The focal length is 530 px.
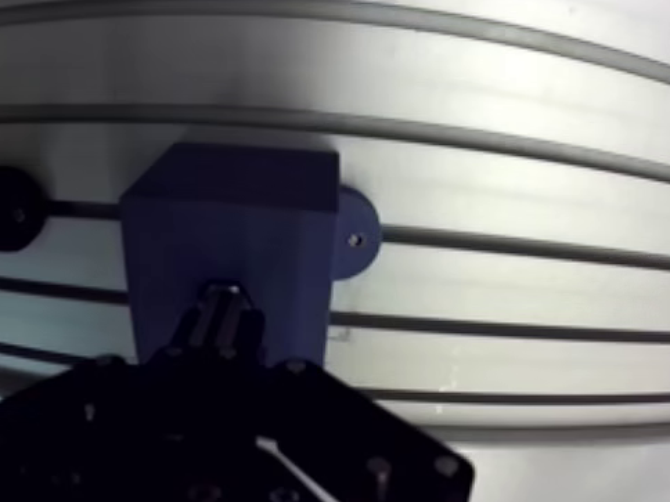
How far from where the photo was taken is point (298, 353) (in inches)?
7.63

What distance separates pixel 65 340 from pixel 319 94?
0.667 ft

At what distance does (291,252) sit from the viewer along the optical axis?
17.6 centimetres

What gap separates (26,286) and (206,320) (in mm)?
180

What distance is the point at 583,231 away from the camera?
24.7 centimetres

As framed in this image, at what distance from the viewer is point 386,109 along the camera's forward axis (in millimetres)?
223

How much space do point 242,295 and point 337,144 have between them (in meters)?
0.087

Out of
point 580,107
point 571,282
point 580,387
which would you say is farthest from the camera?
point 580,387

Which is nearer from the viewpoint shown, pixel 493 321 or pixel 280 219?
pixel 280 219

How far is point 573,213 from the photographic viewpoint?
0.797 ft

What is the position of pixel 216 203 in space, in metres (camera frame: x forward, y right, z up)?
(0.170, -0.038, 0.015)

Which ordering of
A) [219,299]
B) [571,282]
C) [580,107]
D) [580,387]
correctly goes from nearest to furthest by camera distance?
[219,299], [580,107], [571,282], [580,387]

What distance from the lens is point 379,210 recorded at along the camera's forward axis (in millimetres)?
244

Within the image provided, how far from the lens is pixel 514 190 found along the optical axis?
0.239 metres

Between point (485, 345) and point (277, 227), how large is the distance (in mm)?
158

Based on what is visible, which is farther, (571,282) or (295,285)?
(571,282)

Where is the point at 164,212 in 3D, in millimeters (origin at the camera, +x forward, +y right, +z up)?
(170, -57, 13)

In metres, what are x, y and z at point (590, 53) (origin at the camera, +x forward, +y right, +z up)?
(0.214, 0.119, 0.092)

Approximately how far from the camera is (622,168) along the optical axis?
237 mm

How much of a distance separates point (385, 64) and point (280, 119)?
5.2cm

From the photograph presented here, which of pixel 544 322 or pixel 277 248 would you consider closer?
pixel 277 248

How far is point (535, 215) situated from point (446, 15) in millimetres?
103

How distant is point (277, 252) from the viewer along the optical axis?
177 millimetres
